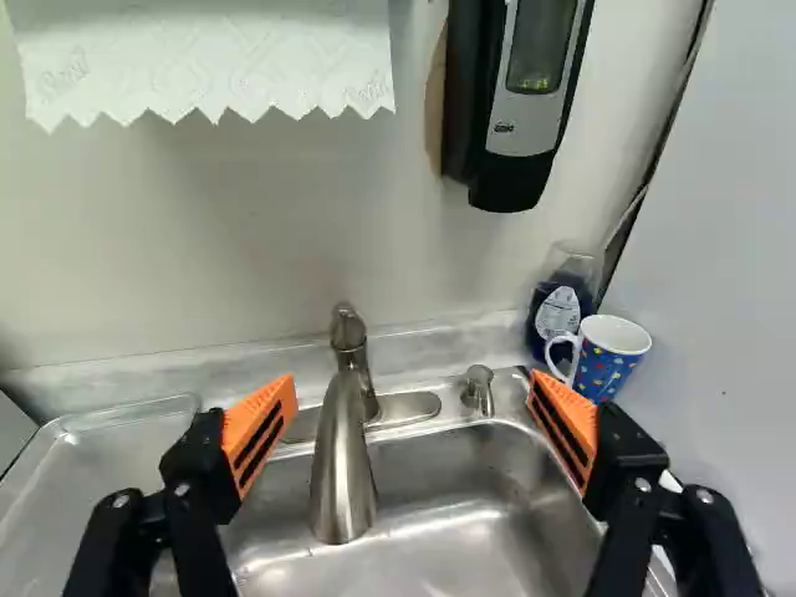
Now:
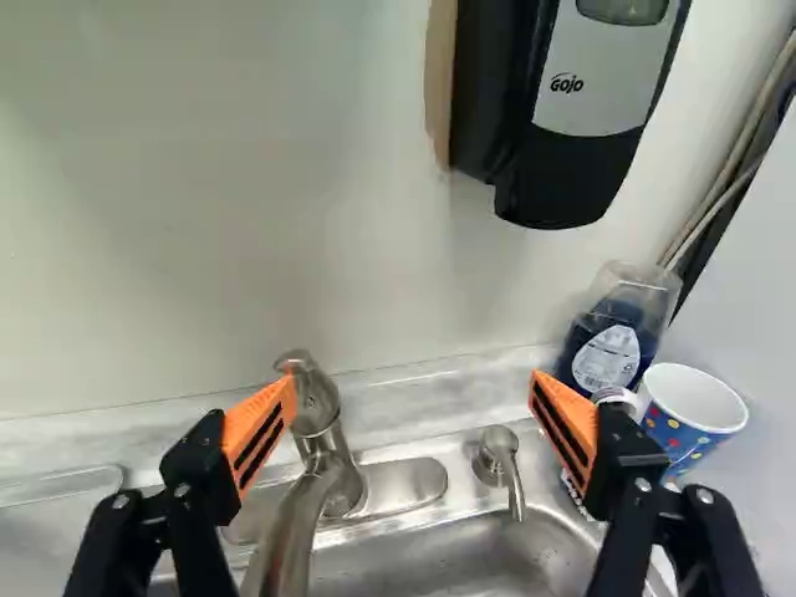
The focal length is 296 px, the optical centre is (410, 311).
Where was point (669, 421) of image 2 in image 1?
[595, 349]
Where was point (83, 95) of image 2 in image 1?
[212, 126]
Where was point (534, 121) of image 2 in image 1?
[486, 148]
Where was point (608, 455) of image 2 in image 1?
on the gripper
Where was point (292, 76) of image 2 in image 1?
[342, 117]
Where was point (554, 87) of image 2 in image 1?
[496, 130]
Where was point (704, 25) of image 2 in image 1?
[612, 75]
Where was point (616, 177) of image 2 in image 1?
[540, 180]
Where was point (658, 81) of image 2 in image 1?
[560, 125]
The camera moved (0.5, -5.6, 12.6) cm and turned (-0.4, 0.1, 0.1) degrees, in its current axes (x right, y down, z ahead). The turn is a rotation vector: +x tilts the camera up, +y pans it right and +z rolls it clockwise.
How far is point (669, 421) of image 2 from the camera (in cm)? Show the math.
Same point in image 1: (595, 349)
Lens distortion: small
Corrected for the turn = (595, 349) rotated by (0.4, -0.1, -0.1) degrees = (594, 347)
Disparity in x = 594 - 669 = -75 px
Pixels from centre = 594 - 410 = 184 px
Depth = (focal length × move right - pixels from centre × move ahead) / disparity = (296 × 0.5 - 184 × 12.6) / (-75) = (148 - 2318.4) / (-75) = -2170.4 / (-75) = 28.9 cm
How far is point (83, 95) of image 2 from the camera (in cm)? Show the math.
Same point in image 1: (212, 126)
Lens distortion: too large to triangulate
Depth ≈ 18.6 cm
